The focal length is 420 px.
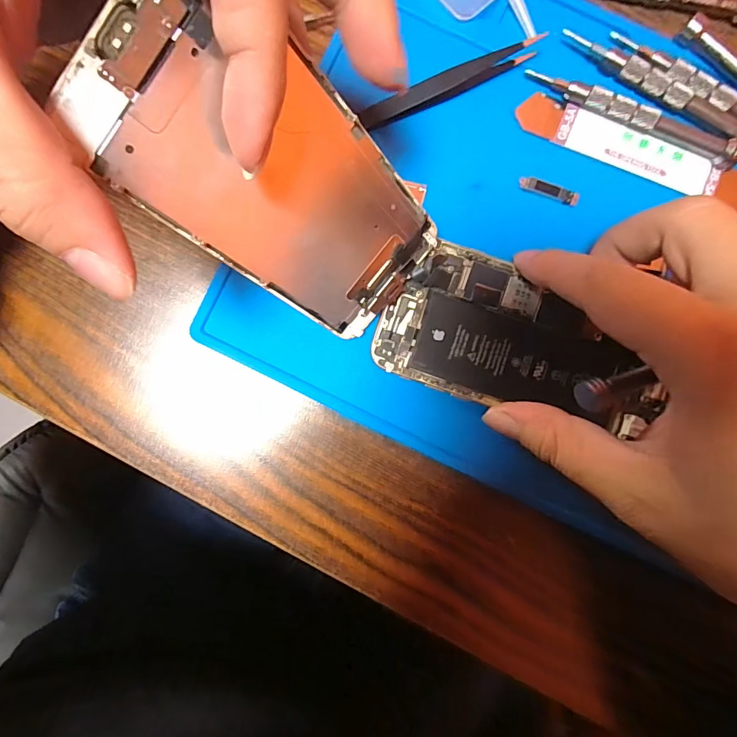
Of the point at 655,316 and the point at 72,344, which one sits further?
the point at 72,344

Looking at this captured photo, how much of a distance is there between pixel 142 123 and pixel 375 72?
66 millimetres

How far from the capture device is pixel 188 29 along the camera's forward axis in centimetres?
9.4

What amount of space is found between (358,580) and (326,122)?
0.194 meters

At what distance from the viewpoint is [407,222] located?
0.169 m

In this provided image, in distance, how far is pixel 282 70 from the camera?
95 mm

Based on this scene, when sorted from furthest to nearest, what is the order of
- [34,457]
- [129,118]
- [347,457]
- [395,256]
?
1. [34,457]
2. [347,457]
3. [395,256]
4. [129,118]

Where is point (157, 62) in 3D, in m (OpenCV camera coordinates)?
(-0.053, -0.076, 0.094)

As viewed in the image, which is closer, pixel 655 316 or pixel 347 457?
pixel 655 316

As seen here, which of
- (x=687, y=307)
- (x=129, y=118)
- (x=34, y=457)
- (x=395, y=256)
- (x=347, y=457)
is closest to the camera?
(x=129, y=118)

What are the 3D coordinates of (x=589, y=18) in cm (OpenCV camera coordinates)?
(10.5, -17.0, 20.4)

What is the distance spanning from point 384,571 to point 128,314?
17.2 cm

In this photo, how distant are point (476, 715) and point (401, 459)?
0.369 metres

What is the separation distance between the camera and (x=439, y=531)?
205 millimetres

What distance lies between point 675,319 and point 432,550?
13.7 centimetres

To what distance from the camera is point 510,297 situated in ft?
0.655

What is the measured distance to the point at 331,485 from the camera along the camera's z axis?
200 mm

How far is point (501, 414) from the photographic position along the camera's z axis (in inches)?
7.54

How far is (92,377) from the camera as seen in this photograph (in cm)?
18.8

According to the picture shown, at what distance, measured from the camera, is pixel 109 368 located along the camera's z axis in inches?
7.41

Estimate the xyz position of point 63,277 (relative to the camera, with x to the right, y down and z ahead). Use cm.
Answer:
(-14.8, -4.4, 18.4)

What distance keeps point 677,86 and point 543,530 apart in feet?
0.697

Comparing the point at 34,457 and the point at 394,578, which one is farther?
the point at 34,457
